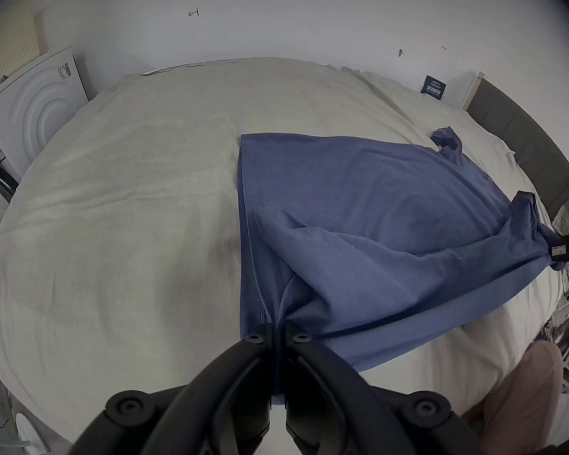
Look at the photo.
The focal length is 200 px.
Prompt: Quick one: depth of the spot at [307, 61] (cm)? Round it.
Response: About 69 centimetres.

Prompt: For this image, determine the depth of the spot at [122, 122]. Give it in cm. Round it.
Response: I'd estimate 34 centimetres.

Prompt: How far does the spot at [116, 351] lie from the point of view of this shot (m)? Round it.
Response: It's 0.13 metres away.

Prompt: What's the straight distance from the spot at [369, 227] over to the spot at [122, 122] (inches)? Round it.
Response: Approximately 21 inches.

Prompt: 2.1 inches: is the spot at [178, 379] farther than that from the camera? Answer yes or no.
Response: yes

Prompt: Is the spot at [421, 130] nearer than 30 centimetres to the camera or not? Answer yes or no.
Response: no

